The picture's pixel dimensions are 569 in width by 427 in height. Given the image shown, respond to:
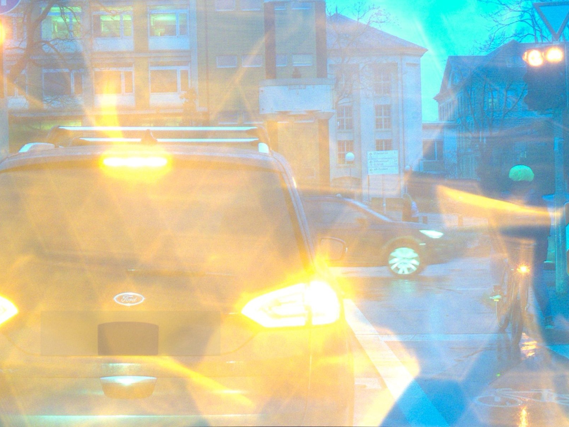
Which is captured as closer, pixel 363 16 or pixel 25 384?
pixel 25 384

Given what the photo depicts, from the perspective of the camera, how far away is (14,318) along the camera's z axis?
4794mm

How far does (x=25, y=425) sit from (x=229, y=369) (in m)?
0.80

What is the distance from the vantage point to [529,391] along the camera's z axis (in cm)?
1233

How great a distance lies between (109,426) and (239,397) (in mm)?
507

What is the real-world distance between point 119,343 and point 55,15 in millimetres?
8527

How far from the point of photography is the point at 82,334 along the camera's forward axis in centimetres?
476

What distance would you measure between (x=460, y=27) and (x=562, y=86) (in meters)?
3.43

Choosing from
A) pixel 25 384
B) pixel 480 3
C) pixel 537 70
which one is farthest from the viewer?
pixel 480 3

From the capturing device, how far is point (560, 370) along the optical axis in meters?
12.4

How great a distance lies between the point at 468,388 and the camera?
12.5 meters

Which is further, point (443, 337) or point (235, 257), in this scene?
point (443, 337)

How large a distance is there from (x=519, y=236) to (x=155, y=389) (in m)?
8.32

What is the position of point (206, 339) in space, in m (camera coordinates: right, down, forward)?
(-0.30, 0.48, 4.71)

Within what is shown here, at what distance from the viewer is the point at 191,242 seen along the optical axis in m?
4.76

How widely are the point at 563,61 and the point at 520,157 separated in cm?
106

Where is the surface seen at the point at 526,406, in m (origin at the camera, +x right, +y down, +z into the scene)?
(2.46, 1.95, 12.37)

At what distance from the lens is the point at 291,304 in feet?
15.7

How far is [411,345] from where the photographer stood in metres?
12.7

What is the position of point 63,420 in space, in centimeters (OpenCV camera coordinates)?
(-84, 78, 461)

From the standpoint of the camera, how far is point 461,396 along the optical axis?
12.6 m

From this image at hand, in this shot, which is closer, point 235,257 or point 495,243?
point 235,257

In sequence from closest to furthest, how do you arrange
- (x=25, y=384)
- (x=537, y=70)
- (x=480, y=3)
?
(x=25, y=384)
(x=537, y=70)
(x=480, y=3)
